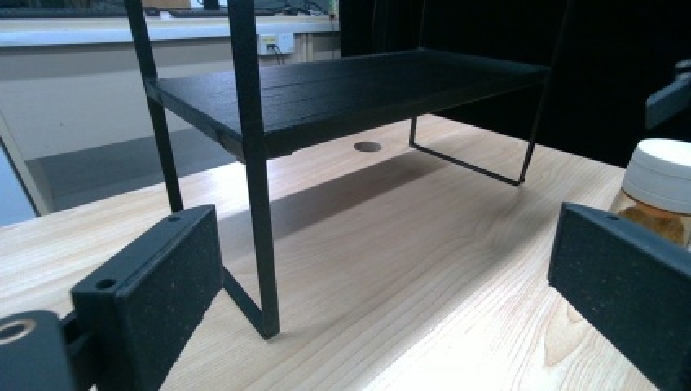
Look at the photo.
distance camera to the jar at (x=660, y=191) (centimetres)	25.3
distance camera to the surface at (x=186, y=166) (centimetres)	179.7
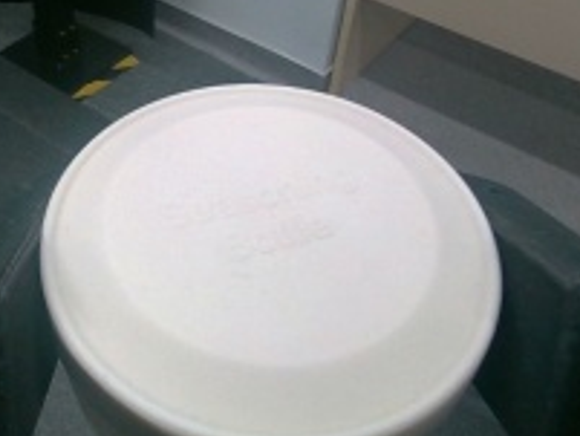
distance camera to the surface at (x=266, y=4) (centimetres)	173.0
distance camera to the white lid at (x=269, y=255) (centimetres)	8.3
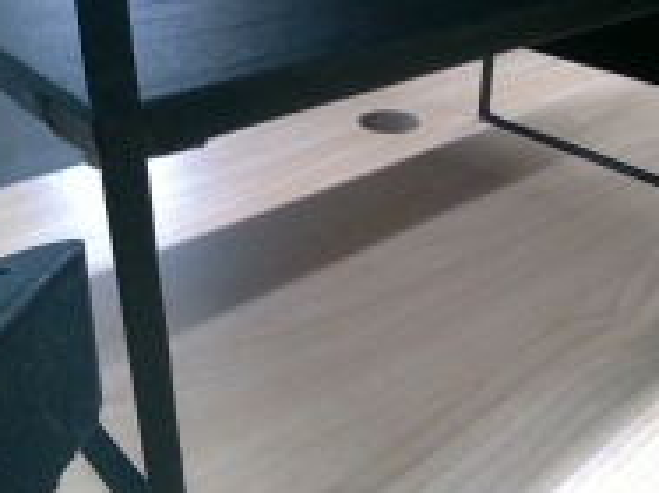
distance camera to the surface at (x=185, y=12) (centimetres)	27.9
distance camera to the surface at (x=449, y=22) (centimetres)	28.5
